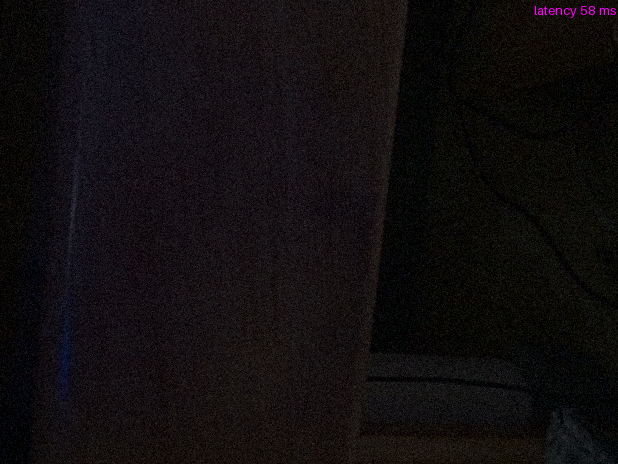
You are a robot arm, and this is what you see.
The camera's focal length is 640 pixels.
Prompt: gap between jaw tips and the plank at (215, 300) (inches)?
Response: 1.2 in

